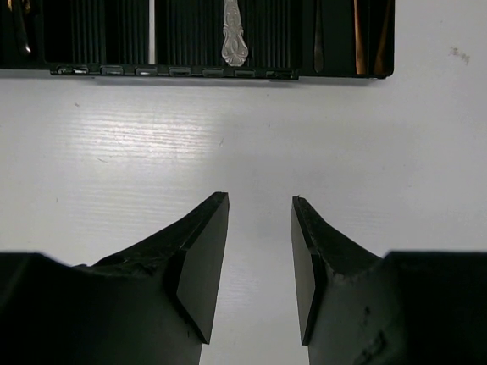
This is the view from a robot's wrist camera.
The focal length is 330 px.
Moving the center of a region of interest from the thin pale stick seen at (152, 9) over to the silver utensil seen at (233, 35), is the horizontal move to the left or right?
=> Right
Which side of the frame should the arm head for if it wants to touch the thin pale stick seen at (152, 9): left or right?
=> Left
